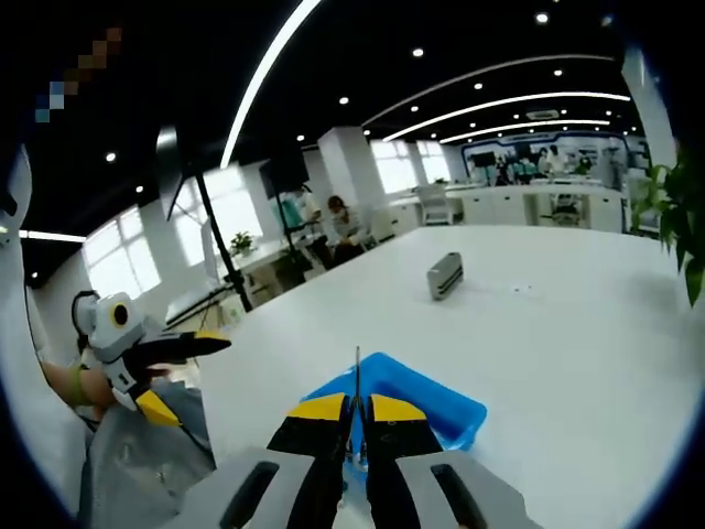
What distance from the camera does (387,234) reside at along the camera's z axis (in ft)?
13.27

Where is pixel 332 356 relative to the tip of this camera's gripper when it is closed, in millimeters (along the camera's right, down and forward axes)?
(-45, 68, 269)

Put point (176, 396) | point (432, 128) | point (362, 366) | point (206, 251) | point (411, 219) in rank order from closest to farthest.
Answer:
point (362, 366), point (176, 396), point (206, 251), point (411, 219), point (432, 128)

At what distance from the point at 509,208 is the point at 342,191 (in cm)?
298.5

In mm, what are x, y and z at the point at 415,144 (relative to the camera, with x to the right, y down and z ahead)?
(1642, -3759, 5401)

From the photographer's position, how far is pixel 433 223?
2874 mm

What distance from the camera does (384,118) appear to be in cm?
389.3

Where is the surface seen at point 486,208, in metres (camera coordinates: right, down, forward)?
(1.446, -0.816, 2.192)

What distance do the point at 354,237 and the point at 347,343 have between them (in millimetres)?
1927

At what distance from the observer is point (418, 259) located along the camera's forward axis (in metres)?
0.74

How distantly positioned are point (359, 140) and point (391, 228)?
1.81m

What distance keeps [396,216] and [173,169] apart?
11.075 ft

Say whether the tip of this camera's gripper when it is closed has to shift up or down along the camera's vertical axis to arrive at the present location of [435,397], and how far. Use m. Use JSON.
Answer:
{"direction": "down", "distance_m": 0.059}

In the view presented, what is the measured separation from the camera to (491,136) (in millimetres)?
4365

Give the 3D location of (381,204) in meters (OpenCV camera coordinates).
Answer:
(0.500, -1.502, 4.277)

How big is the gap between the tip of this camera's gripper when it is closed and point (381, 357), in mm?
162

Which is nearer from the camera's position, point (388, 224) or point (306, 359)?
point (306, 359)

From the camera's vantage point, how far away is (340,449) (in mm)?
60

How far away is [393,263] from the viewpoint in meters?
0.77

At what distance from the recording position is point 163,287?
121.95 inches

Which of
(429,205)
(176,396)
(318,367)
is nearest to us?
(318,367)

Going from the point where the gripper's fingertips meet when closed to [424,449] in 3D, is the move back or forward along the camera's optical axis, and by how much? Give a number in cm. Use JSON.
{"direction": "back", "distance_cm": 6.9}

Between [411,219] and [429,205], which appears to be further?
[411,219]

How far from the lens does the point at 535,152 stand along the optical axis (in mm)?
3241

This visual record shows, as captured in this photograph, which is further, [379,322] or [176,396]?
[176,396]

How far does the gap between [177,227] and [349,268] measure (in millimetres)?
3989

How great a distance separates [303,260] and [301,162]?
1.03 metres
